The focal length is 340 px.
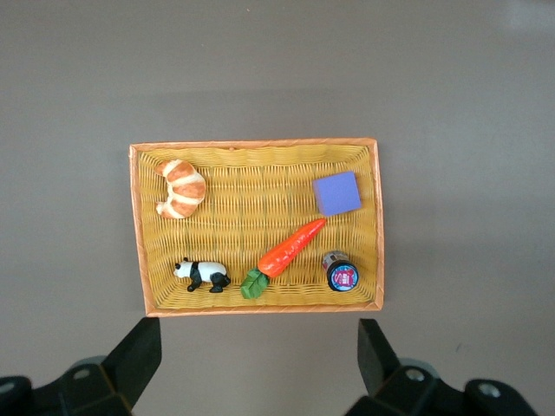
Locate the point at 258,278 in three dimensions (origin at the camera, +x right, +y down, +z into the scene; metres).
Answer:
(-0.037, 0.115, 0.578)

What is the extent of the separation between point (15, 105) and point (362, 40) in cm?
61.1

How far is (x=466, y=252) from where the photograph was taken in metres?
0.618

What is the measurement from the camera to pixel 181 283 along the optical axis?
0.600 m

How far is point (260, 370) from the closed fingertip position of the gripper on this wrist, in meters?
0.522

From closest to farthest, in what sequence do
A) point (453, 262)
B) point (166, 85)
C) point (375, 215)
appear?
1. point (375, 215)
2. point (166, 85)
3. point (453, 262)

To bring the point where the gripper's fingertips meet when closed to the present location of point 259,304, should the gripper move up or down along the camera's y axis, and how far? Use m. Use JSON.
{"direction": "down", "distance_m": 0.095}

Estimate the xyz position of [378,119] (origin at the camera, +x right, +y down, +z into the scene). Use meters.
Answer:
(0.174, -0.164, 0.592)

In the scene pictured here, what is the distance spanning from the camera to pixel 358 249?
58.8cm

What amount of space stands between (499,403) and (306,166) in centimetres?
51.9

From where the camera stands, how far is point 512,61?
1.930 ft

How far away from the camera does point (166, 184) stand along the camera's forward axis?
577 millimetres

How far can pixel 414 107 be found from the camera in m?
0.592

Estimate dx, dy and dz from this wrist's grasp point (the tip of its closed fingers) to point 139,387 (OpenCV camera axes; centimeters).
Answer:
(-4.4, 0.6, -3.6)

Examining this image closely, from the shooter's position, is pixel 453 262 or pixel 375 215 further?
pixel 453 262

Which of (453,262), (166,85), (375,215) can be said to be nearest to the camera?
(375,215)

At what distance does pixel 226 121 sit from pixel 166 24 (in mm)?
192

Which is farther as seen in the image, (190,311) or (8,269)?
(8,269)

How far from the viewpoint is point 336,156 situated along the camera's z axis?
570 mm

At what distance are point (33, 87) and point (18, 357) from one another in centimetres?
49.0

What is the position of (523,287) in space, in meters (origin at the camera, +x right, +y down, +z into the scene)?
(0.457, 0.142, 0.626)

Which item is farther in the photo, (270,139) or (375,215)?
(270,139)

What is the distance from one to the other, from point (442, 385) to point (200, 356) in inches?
23.49

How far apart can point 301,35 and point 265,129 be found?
172 millimetres

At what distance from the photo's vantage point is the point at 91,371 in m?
0.108

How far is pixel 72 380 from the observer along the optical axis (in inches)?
3.99

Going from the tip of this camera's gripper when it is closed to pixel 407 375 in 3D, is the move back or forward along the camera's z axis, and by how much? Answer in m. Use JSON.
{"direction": "back", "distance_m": 0.060}
